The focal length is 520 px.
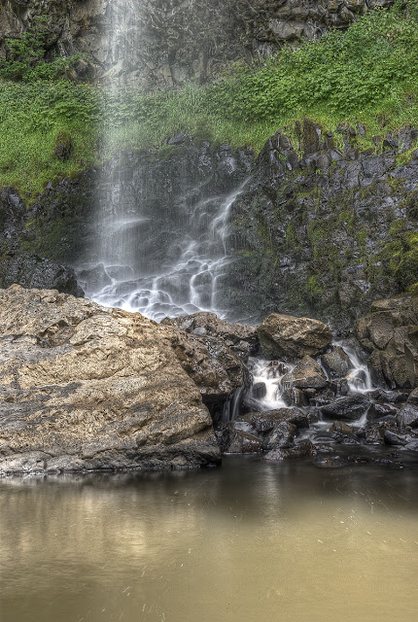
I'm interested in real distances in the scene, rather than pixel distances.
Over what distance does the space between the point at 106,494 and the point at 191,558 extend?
2058 millimetres

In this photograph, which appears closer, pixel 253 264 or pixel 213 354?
pixel 213 354

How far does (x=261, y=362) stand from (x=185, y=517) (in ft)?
19.8

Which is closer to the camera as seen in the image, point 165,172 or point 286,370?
point 286,370

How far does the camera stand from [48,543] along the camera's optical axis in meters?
4.03

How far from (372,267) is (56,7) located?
63.3ft

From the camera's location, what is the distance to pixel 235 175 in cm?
1789

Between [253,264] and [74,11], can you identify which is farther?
[74,11]

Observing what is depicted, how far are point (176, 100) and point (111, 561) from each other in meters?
20.2

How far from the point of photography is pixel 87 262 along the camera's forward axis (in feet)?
56.5

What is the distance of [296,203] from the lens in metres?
15.2

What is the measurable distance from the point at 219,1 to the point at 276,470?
2157 centimetres

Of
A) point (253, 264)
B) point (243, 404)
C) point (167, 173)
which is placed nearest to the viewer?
point (243, 404)

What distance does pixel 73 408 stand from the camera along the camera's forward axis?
6.83 meters

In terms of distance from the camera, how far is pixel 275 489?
567 centimetres

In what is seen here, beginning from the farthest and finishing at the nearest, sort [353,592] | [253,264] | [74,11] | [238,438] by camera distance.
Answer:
[74,11] → [253,264] → [238,438] → [353,592]

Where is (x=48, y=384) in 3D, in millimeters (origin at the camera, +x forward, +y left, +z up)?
(7191, 2211, -1009)

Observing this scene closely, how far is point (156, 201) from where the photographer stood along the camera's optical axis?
18344 millimetres

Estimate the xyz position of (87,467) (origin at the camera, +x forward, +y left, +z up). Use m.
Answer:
(6.50, 1.52, -1.95)

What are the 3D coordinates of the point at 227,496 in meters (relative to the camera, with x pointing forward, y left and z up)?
(5.45, -0.20, -1.93)

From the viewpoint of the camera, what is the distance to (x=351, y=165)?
1479cm

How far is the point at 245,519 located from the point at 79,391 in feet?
10.6

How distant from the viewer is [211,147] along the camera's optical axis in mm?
19016
